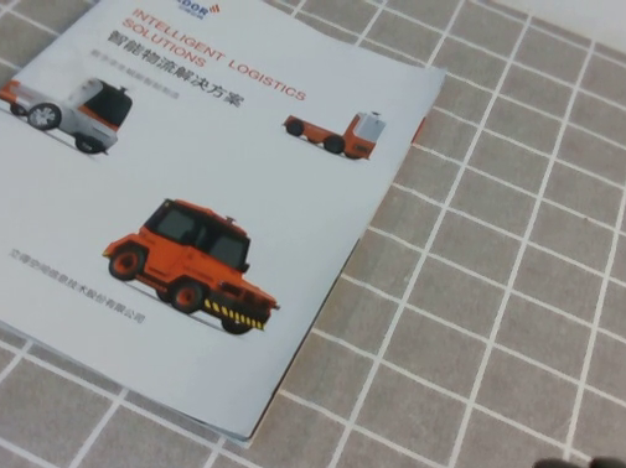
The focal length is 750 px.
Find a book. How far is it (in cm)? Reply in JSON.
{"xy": [153, 204], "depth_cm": 39.1}
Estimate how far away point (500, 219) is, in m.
0.438
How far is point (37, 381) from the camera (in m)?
0.325
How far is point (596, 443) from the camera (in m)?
0.363
